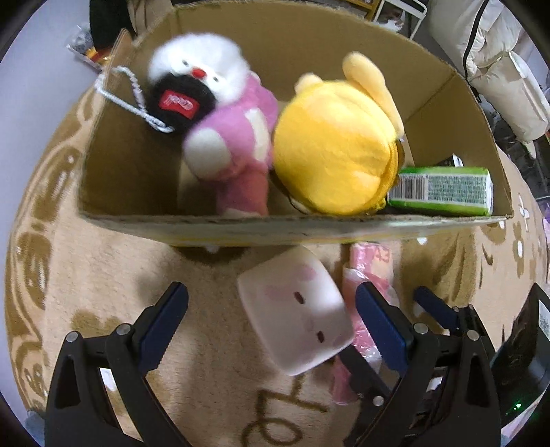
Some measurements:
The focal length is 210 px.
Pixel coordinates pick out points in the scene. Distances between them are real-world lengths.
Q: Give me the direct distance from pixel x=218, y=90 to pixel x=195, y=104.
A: 1.6 centimeters.
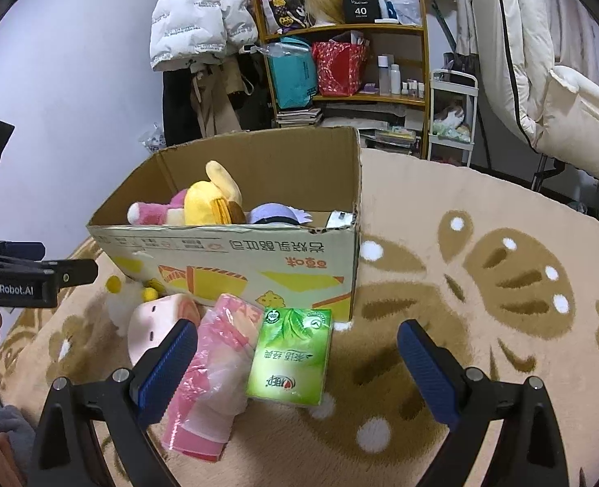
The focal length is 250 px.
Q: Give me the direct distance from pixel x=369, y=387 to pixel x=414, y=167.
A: 36.7 centimeters.
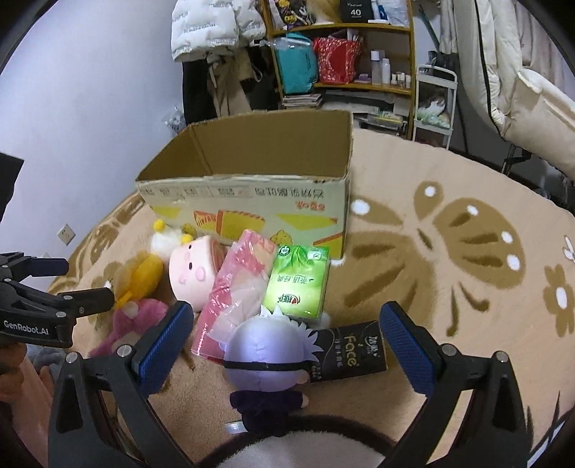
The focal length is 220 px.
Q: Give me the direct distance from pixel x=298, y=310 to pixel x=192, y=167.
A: 27.5 centimeters.
